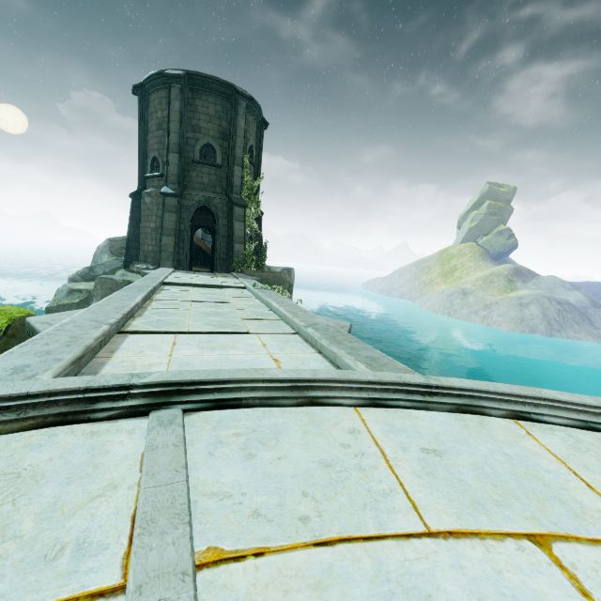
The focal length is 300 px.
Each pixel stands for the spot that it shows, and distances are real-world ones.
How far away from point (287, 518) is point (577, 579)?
1329 millimetres

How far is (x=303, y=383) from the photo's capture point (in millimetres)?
2838

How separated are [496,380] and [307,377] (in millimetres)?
33283

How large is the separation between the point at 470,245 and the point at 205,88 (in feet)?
198

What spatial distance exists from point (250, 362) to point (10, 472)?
2.41 m

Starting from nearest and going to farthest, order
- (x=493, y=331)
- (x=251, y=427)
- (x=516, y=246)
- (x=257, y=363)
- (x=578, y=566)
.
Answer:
(x=578, y=566) → (x=251, y=427) → (x=257, y=363) → (x=493, y=331) → (x=516, y=246)

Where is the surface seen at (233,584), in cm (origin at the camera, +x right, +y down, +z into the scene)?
(-27, 113, 120)

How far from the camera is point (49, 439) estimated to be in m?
1.94

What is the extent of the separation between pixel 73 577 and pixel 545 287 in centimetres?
5418

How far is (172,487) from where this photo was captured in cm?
160

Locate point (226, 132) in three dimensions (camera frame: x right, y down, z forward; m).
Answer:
(-3.97, -9.04, 16.20)

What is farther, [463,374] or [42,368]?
[463,374]

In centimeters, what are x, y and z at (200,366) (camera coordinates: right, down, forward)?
(-119, 79, 359)

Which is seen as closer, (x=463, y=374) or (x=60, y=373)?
(x=60, y=373)

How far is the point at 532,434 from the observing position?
2.57 meters

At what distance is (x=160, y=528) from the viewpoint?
1.37 meters

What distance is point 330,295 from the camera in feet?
240

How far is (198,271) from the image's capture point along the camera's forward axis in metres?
16.7

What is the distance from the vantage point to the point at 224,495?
1633 mm

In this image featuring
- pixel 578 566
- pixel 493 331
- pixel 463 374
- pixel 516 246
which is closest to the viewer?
pixel 578 566

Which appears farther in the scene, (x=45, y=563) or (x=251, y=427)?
(x=251, y=427)

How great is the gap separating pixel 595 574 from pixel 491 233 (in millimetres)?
73046

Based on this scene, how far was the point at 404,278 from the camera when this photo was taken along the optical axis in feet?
219
